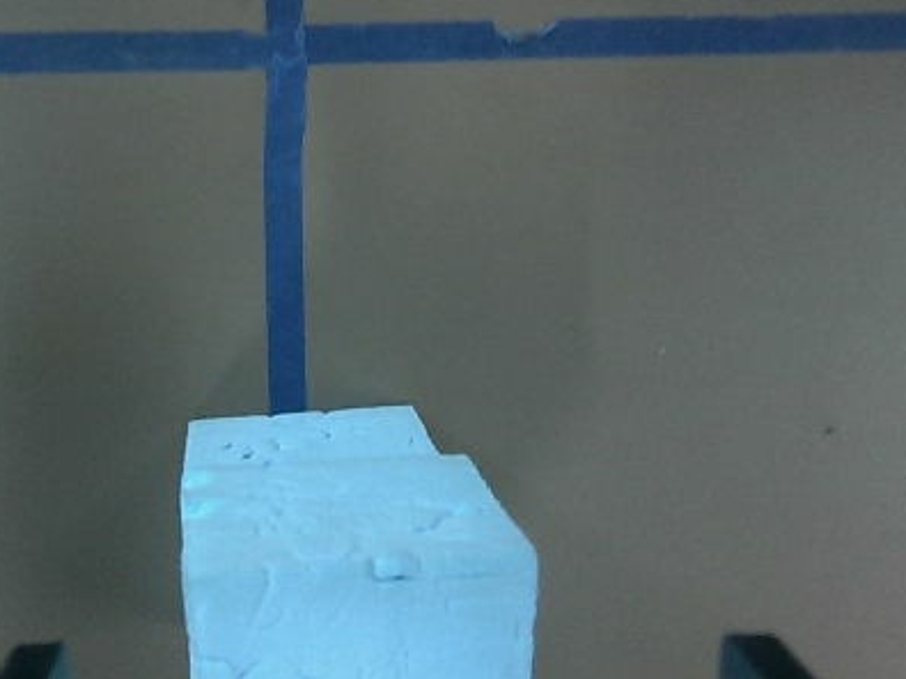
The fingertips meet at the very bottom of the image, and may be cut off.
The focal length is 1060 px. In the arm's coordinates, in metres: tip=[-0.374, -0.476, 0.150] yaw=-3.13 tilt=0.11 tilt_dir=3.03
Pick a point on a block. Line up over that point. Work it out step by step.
Block: pixel (356, 570)
Spot straight below the gripper: (333, 523)
Gap right in the picture ≈ 0.003 m
Gap up in the picture ≈ -0.005 m
Picture right, in the arm's axes = (cos(yaw), sin(yaw)) = (cos(-3.13), sin(-3.13)) = (-1.000, -0.012)
Picture up, in the arm's axes = (-sin(yaw), cos(yaw)) = (0.012, -1.000)
Move = gap right · picture right + gap up · picture up = 0.003 · (-1.000, -0.012) + (-0.005) · (0.012, -1.000) = (-0.003, 0.005) m
Goal = tip + move = (-0.374, -0.476) + (-0.003, 0.005) = (-0.377, -0.471) m
Distance to move = √((-0.003)² + 0.005²) = 0.006 m
Already lined up (within 0.02 m)? 0.006 < 0.02, so yes
